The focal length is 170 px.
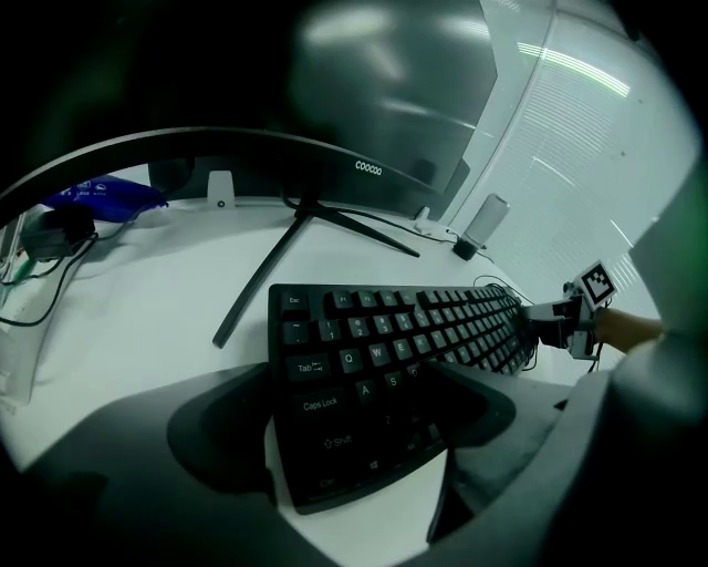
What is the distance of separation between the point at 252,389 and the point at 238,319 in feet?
0.205

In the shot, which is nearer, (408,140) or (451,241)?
(408,140)

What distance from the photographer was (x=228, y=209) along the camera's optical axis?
206 mm

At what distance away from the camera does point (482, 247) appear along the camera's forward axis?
2.023 ft

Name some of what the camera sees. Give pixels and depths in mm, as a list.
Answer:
- monitor stand (266, 266): 147 mm

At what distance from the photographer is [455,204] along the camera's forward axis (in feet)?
2.212

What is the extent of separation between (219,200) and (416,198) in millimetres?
477

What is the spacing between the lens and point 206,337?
0.093 metres

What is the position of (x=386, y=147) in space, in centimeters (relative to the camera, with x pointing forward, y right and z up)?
(14.9, 3.4, 14.6)

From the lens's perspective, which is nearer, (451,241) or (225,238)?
(225,238)

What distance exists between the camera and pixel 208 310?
0.106 meters

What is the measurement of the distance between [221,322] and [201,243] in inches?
4.32

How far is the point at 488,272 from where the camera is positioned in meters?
0.480

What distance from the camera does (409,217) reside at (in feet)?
1.661

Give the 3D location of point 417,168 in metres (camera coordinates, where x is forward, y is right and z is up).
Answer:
(0.210, 0.092, 0.170)

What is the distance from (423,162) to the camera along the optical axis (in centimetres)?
20.8

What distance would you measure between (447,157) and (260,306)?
0.382 m

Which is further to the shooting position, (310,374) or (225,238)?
(225,238)
